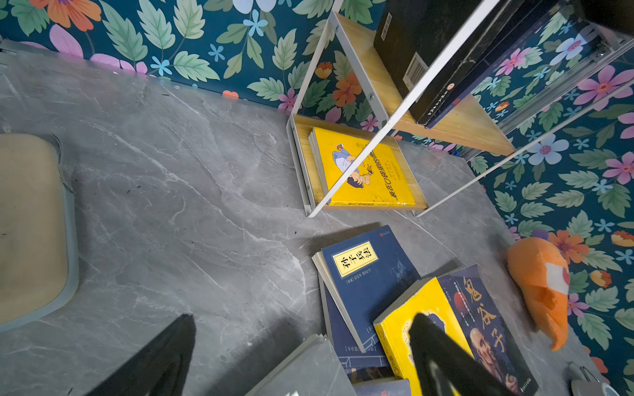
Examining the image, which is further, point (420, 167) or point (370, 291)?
point (420, 167)

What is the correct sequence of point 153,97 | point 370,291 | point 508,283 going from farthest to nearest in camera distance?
point 508,283
point 153,97
point 370,291

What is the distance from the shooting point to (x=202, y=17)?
1.184ft

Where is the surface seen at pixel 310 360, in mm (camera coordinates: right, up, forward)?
(7, -154, 228)

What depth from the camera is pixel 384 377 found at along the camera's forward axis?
284 mm

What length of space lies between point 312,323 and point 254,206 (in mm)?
179

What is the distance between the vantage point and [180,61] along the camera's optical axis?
0.41m

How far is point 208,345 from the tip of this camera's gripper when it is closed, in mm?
206

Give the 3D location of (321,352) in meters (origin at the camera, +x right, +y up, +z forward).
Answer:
(0.018, -0.150, 0.233)

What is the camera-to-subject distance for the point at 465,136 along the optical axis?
0.952 feet

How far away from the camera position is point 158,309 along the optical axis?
240 millimetres

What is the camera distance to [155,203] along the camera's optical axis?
11.45 inches

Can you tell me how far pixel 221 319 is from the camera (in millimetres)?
259

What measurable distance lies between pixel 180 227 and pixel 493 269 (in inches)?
27.01

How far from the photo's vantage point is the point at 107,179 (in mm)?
281

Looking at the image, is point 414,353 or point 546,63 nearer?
point 414,353

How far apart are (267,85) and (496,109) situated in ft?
2.33

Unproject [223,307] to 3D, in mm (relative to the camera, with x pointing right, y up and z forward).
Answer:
(-97, -120, 266)

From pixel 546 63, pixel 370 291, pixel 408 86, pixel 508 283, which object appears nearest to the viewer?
pixel 408 86

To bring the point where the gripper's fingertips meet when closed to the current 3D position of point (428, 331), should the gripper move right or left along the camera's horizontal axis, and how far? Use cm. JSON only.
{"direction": "right", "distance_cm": 4.6}

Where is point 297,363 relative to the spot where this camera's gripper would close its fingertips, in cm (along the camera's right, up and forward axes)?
(-0.6, -10.3, 12.9)

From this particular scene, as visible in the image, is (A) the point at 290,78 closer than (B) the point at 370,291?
No

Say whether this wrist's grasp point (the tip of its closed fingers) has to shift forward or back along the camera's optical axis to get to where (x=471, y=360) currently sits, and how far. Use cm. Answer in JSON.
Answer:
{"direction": "back", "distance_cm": 2.8}

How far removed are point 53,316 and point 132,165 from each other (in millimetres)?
175

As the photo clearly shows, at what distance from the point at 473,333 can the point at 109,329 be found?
0.53 meters

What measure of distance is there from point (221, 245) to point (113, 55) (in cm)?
36.5

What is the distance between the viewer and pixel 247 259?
0.30 m
